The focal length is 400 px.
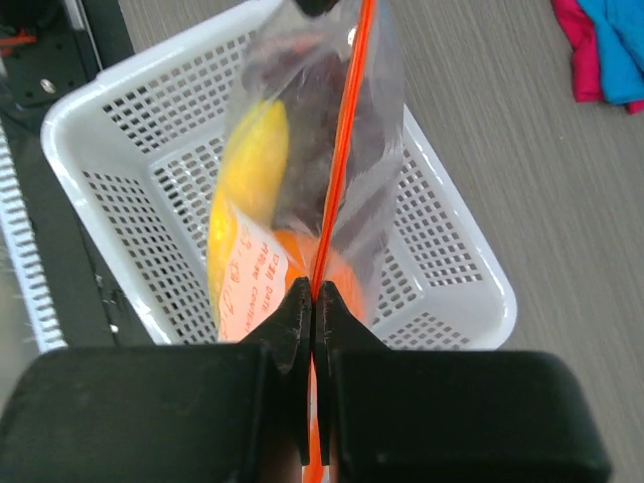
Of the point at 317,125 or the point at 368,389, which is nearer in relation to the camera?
the point at 368,389

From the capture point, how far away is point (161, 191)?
0.40 meters

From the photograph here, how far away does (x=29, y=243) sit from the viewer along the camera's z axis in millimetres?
382

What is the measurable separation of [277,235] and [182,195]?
0.26 meters

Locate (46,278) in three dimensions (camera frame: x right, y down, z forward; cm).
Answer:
(-27.1, 3.6, 38.1)

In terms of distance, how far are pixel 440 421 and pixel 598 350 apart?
0.53 meters

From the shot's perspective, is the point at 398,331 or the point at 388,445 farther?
the point at 398,331

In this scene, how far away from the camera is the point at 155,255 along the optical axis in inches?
13.31

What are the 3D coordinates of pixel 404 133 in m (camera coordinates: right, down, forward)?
(0.067, -0.090, 0.327)

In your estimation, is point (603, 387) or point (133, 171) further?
point (603, 387)

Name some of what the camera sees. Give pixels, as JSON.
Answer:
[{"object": "zipper", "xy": [342, 151]}]

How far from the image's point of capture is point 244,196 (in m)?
0.19

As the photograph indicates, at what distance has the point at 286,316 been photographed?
102 mm

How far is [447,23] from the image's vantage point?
453 mm

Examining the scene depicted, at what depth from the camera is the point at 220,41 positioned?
32.0 centimetres

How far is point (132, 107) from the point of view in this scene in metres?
0.33

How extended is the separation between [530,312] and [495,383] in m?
0.47

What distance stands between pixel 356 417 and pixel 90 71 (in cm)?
47.2
